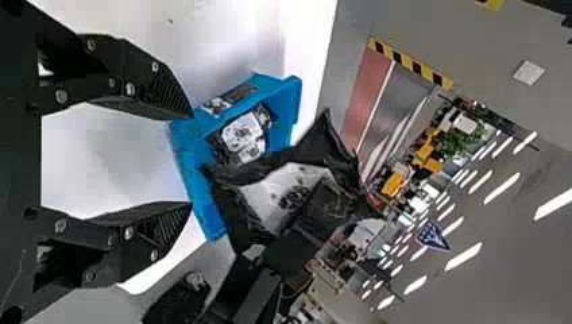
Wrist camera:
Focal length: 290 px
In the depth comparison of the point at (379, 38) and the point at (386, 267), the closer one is the point at (379, 38).
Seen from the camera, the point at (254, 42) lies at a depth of 45 cm.
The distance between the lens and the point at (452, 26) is 204 cm.
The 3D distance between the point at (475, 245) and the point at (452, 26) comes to 494 cm.
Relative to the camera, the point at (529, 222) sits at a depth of 469 cm.
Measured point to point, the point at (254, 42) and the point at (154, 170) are 26 cm apart.
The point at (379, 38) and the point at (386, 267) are 652 cm apart.
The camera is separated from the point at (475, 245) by 550 cm.
